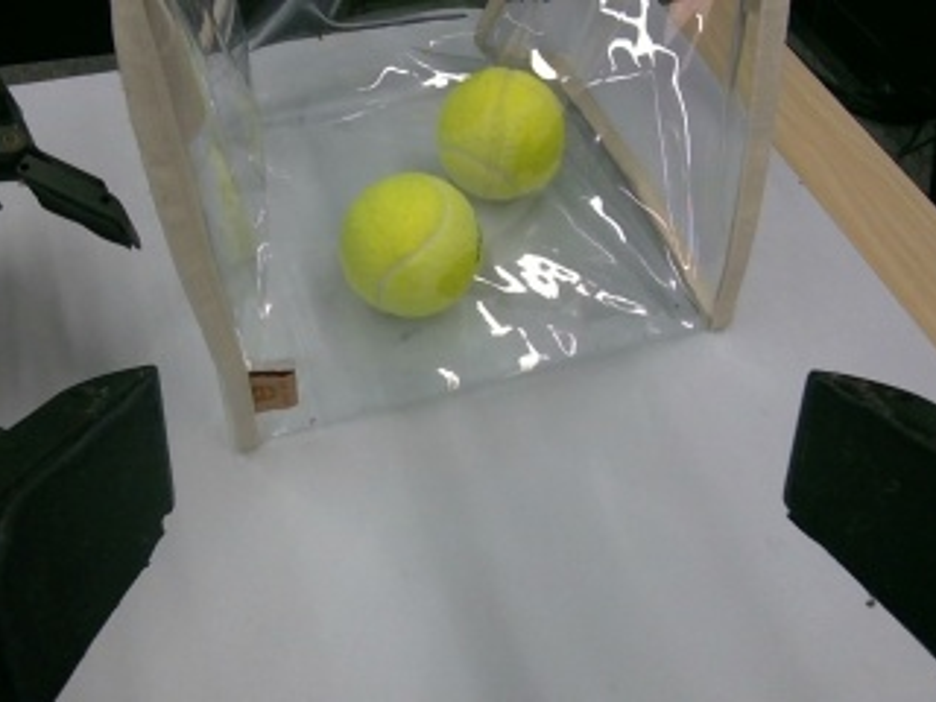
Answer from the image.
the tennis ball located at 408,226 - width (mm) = 62
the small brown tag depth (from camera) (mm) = 249
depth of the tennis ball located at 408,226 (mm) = 273
